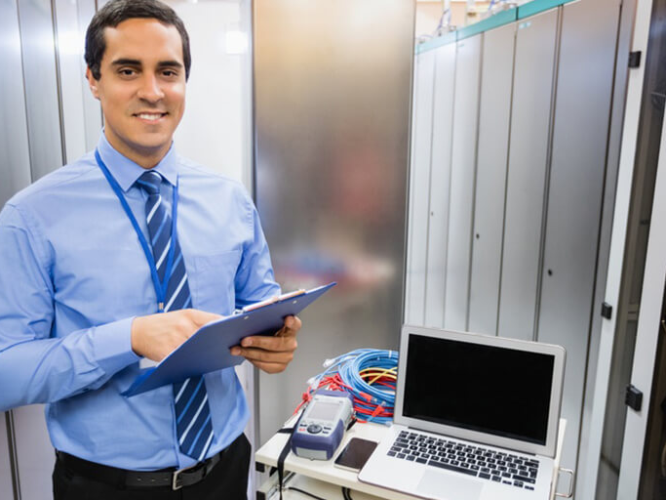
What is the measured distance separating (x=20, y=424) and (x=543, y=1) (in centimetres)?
318

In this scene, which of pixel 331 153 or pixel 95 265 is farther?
pixel 331 153

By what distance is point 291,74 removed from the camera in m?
2.33

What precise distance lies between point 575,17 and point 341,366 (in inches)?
72.5

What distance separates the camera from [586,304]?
2.60 meters

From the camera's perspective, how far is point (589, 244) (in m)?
2.58

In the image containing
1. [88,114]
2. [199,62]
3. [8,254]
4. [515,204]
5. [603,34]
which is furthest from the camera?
[199,62]

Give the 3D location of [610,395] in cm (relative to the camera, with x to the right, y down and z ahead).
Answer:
(102, 54, 223)

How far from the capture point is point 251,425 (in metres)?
2.64

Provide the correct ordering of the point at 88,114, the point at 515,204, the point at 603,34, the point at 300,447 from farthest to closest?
1. the point at 88,114
2. the point at 515,204
3. the point at 603,34
4. the point at 300,447

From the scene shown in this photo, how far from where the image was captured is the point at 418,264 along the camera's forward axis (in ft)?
15.5

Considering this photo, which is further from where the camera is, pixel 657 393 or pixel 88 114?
pixel 88 114

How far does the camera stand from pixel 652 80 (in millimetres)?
2047

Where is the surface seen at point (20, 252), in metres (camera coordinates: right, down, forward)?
(-0.61, 0.00, 1.07)

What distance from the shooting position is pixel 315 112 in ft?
7.81

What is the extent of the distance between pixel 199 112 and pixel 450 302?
2.86 meters

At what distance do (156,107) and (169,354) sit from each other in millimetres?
534

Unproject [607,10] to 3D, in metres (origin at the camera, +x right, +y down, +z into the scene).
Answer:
(1.08, -0.95, 2.39)

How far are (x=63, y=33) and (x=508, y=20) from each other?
251cm

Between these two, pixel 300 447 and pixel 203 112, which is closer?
pixel 300 447

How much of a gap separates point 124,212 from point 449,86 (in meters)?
3.35

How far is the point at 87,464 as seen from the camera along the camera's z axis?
1.17 m

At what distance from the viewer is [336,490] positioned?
1564 mm
